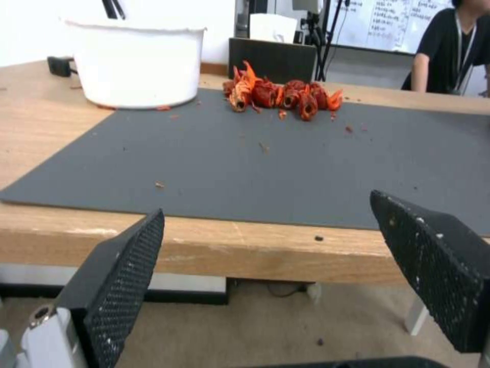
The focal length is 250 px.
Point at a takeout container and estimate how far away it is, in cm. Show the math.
Position in the image: (133, 64)
Endpoints: (76, 64), (200, 62)
Size in the image = sqrt((200 - 76)^2 + (64 - 62)^2) = 124 px
True size ≈ 18.2 cm
Depth = focal length * true size / size in the image = 250 * 18.2 / 124 = 36.7 cm
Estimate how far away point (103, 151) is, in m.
0.255
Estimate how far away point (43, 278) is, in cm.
109.9
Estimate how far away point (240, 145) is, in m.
0.300
